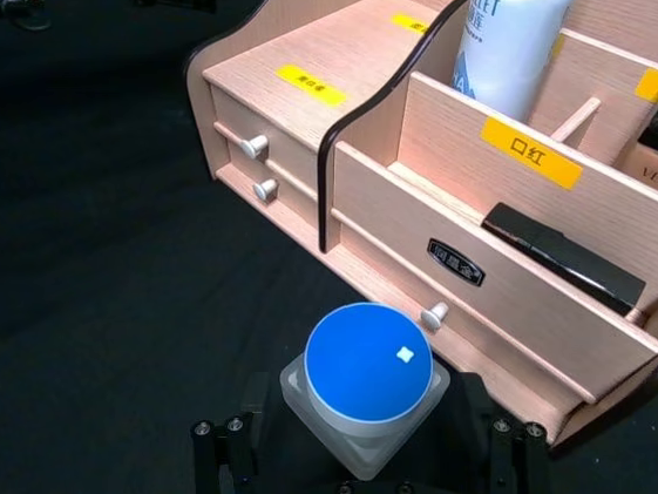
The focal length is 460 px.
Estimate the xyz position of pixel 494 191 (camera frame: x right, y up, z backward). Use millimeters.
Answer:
(87, 29, -239)

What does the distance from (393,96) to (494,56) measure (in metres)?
0.053

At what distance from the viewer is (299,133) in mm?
243

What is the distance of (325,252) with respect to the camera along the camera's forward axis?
288 millimetres

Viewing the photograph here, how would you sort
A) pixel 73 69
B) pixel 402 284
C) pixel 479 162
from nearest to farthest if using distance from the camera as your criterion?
1. pixel 479 162
2. pixel 402 284
3. pixel 73 69

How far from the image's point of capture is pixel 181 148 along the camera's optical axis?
0.362 m

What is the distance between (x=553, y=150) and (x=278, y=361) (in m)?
0.173

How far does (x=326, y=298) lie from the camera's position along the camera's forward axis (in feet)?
0.905

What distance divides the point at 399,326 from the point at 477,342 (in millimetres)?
57

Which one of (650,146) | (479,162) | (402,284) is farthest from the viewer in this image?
(402,284)

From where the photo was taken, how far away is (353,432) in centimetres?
19.0

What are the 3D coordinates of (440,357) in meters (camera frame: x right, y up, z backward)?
(0.061, -0.061, -0.253)

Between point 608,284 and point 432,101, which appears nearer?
point 608,284

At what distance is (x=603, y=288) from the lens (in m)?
0.203

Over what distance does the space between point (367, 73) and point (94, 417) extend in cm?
24.2

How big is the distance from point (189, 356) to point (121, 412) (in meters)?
0.042

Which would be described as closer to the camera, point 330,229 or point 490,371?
point 490,371

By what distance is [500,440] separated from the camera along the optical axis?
13.0 centimetres

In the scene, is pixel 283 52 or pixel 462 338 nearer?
pixel 462 338

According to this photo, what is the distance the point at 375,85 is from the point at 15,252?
25.0 cm

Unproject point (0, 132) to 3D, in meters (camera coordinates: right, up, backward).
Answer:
(-0.261, 0.092, -0.371)

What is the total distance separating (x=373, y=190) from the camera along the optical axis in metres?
0.224

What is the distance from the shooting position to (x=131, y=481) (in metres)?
0.218
